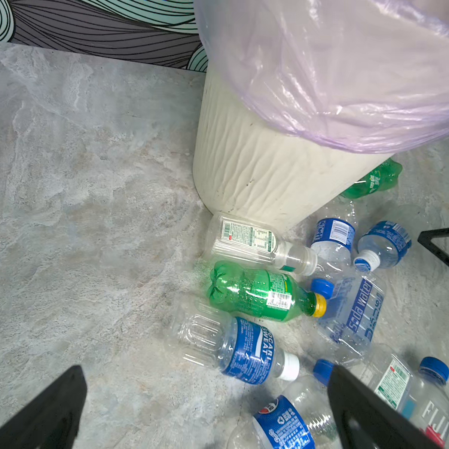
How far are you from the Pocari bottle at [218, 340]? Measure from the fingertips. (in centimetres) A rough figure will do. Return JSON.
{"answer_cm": 20}
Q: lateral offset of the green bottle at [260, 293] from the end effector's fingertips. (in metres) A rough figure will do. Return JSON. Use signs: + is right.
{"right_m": 0.07}
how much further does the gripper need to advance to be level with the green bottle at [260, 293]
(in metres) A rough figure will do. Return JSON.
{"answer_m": 0.19}
